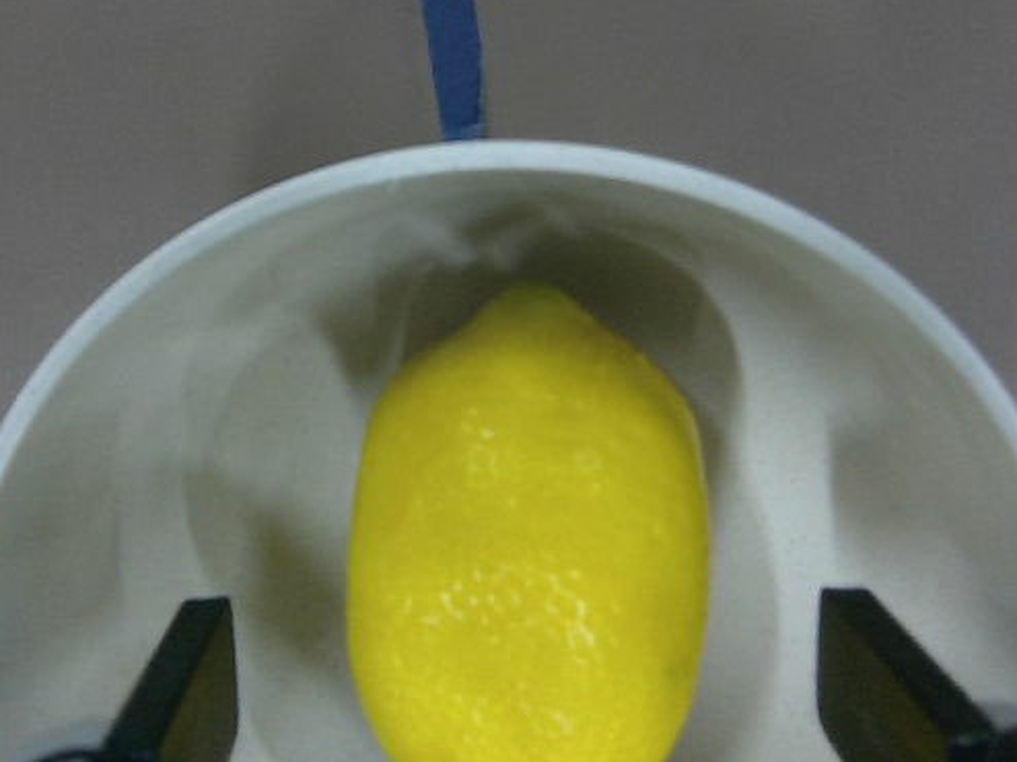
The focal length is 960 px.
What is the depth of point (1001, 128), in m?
0.175
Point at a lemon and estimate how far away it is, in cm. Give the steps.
Pixel: (528, 544)
Edges: (353, 524), (707, 524)
Size in pixels = 707 − 353 = 354 px
Actual size ≈ 5.5 cm
Distance from the camera = focal length × actual size / size in pixels = 960 × 5.5 / 354 = 14.9 cm
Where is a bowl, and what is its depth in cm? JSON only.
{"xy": [97, 456], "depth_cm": 14.3}
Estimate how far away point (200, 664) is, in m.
0.127
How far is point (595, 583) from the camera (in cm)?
13.6
